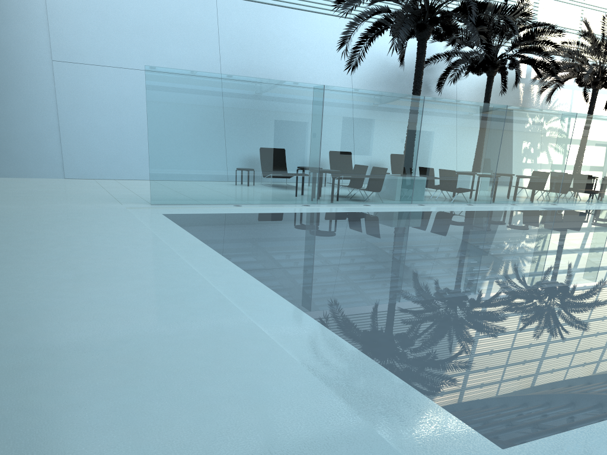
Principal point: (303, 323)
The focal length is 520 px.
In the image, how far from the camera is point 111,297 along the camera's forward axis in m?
4.73

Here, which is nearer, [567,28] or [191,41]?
[191,41]

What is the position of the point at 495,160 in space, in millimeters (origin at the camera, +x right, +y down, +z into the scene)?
(5388, -4593, 14522)

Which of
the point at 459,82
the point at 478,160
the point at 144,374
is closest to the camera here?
the point at 144,374

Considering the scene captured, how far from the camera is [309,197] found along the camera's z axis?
40.6 feet

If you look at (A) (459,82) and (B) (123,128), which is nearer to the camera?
(B) (123,128)

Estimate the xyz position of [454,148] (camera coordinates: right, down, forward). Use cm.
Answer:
(402, -467, 1378)

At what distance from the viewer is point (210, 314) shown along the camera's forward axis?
4.42 m

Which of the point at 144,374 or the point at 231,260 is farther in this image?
the point at 231,260

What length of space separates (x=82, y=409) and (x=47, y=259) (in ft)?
12.4

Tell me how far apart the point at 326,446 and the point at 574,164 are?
656 inches

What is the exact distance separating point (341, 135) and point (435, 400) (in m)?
10.2

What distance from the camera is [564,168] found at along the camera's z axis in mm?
15822

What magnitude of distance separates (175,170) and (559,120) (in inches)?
447

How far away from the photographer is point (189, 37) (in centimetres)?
1634

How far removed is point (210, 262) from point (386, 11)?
411 inches

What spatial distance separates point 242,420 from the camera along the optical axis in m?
2.81

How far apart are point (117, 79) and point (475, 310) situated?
14667mm

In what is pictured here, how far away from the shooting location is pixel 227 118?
10949mm

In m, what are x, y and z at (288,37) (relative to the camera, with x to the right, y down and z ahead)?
(-0.52, -9.86, 17.77)

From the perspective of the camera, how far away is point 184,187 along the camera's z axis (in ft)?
36.1

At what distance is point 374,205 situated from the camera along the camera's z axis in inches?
514

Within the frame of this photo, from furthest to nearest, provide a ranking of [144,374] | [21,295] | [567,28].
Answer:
1. [567,28]
2. [21,295]
3. [144,374]
